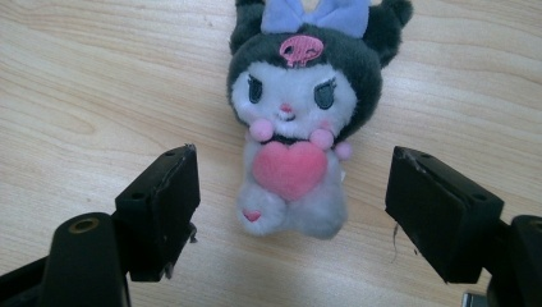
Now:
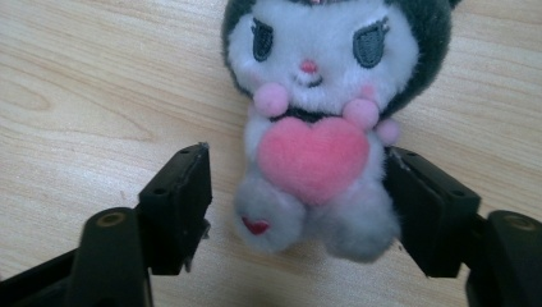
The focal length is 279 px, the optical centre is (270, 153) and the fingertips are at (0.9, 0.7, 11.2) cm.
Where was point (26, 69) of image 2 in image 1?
[77, 103]
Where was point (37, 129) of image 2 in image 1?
[84, 148]
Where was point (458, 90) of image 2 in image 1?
[403, 117]
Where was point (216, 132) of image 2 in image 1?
[221, 150]
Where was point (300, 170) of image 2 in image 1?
[280, 177]
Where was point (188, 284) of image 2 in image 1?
[197, 269]
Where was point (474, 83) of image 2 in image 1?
[415, 113]
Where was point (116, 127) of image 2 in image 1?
[145, 146]
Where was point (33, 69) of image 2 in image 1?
[83, 103]
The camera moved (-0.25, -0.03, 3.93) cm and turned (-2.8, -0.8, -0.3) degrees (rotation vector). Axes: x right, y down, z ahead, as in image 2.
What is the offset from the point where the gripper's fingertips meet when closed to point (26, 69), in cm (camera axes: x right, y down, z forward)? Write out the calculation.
Same point in image 1: (77, 103)
Lens distortion: small
Corrected for the turn = (77, 103) rotated by (2.8, 0.8, 0.3) degrees = (81, 88)
Shift in x = 81 - 26 = 55 px
Pixels from centre = 81 - 270 = -189 px
Depth = (focal length * move right - pixels from centre * move ahead) / shift = (279 * (-0.25) - (-189) * 3.93) / 55 = (-69.75 - (-742.77)) / 55 = 673.02 / 55 = 12.2 cm
Right of the camera = (x - centre x) * depth / focal length = (26 - 270) * 12.2 / 279 = -10.7 cm
Down from the camera = (y - centre y) * depth / focal length = (69 - 153) * 12.2 / 279 = -3.7 cm
From the fingertips = (right, down, depth) - fingertips = (-10.7, -3.7, 12.2) - (0.9, 0.7, 11.2) = (-11.6, -4.4, 1.0) cm
Is that point where the fingertips would close? no
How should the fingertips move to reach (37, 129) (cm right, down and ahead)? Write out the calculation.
Same point in image 1: (84, 148)
Lens distortion: small
Corrected for the turn = (84, 148) rotated by (2.8, 0.8, 0.3) degrees = (89, 133)
Shift in x = 89 - 37 = 52 px
Pixels from centre = 89 - 270 = -181 px
Depth = (focal length * move right - pixels from centre * move ahead) / shift = (279 * (-0.25) - (-181) * 3.93) / 52 = (-69.75 - (-711.33)) / 52 = 641.58 / 52 = 12.3 cm
Right of the camera = (x - centre x) * depth / focal length = (37 - 270) * 12.3 / 279 = -10.3 cm
Down from the camera = (y - centre y) * depth / focal length = (129 - 153) * 12.3 / 279 = -1.1 cm
From the fingertips = (right, down, depth) - fingertips = (-10.3, -1.1, 12.3) - (0.9, 0.7, 11.2) = (-11.2, -1.8, 1.1) cm
Is that point where the fingertips would close? no
